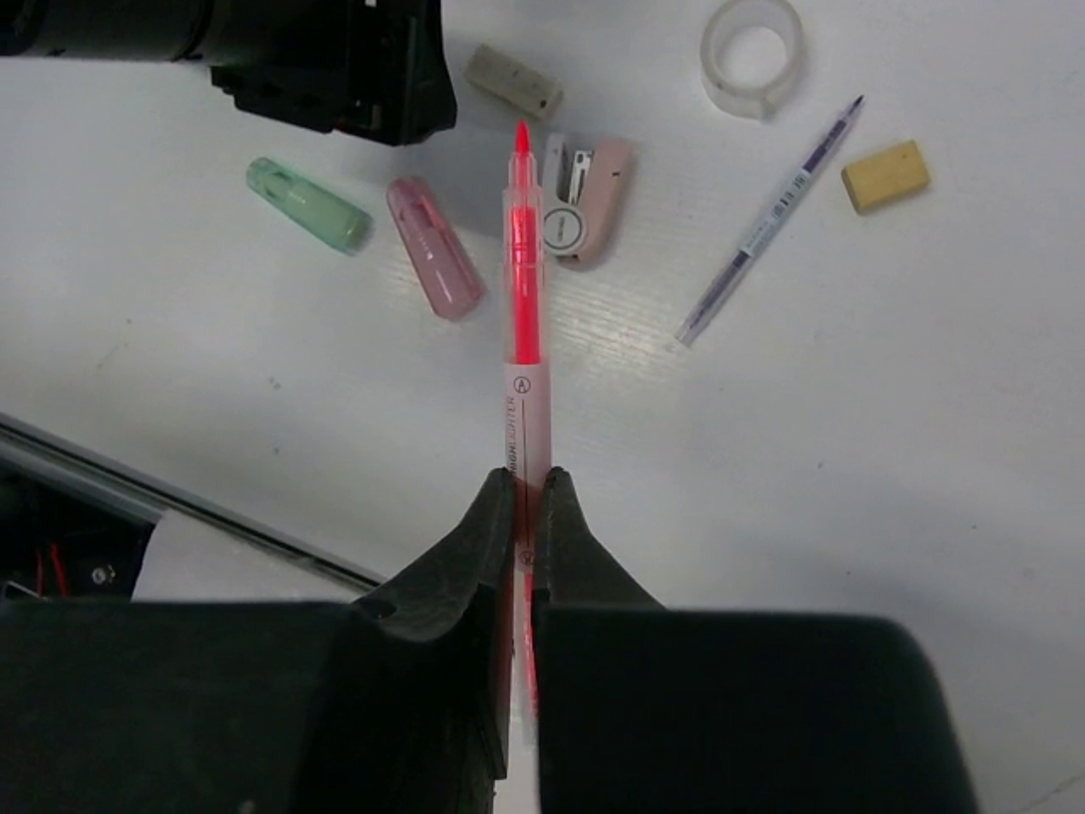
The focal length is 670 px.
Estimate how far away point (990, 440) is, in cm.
30.6
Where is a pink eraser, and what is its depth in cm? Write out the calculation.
Pixel: (446, 272)
Opposite edges: (399, 178), (465, 312)
Span in the image = sqrt((465 - 399)^2 + (312 - 178)^2) = 149 px
Real span: about 8.6 cm
Distance from the camera = focal length * real span / span in the image = 670 * 8.6 / 149 = 38.7 cm
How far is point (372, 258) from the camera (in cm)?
38.5
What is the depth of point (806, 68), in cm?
32.9
